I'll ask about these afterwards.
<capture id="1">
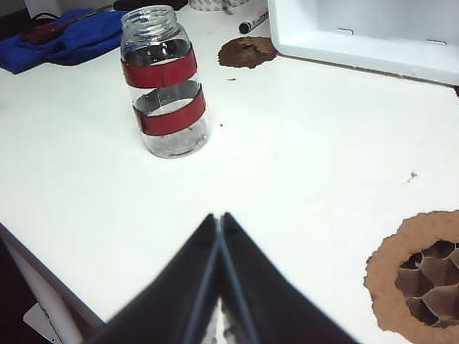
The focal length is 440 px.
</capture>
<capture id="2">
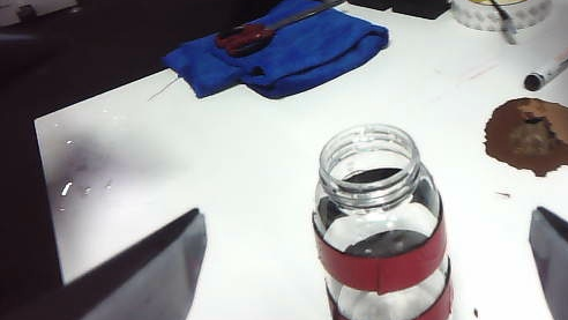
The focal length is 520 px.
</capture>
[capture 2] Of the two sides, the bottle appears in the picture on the right.
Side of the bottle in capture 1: left.
